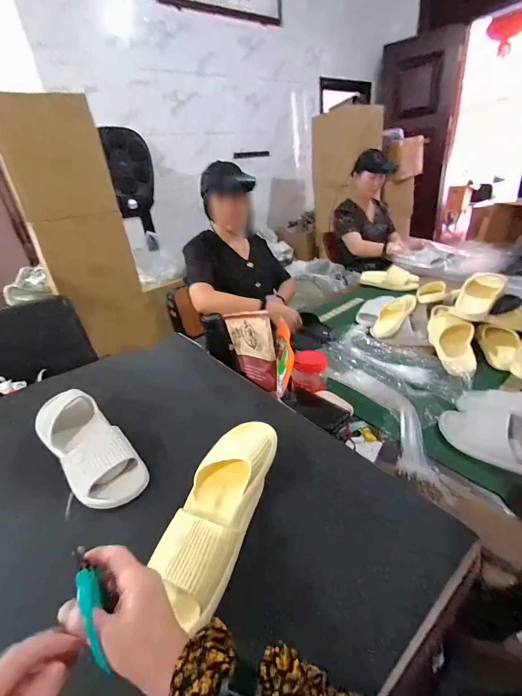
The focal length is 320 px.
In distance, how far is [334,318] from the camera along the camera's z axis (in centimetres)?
133.0

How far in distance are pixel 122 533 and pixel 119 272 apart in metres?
1.965

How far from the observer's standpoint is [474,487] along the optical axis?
59.4cm

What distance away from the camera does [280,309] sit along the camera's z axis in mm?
1137

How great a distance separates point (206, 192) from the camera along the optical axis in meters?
1.231

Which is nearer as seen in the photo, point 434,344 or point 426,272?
point 434,344

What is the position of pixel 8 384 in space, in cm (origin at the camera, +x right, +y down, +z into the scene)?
(-86.1, 12.6, 109.0)

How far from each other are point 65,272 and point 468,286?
2191 millimetres

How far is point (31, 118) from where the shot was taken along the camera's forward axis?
5.416 ft

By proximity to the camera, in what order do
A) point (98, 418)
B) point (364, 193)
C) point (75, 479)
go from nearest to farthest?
point (75, 479) < point (98, 418) < point (364, 193)

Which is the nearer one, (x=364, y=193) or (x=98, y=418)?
(x=98, y=418)

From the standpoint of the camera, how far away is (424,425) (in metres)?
0.763

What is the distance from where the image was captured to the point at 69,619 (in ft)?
0.905

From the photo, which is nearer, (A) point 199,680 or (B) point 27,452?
(A) point 199,680

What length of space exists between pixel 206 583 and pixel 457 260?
1.929 metres

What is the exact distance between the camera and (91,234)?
2.043 meters

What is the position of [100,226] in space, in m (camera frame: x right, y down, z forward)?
(-1.031, -0.776, 2.049)

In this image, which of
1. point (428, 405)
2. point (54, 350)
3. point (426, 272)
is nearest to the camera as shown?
point (428, 405)

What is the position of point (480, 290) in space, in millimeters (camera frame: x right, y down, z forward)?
(715, -187, 1041)

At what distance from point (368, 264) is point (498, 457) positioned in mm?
1661

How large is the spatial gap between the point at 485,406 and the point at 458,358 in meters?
0.239

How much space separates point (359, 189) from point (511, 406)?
1.874 metres

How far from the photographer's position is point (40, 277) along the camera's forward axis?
233.5 centimetres
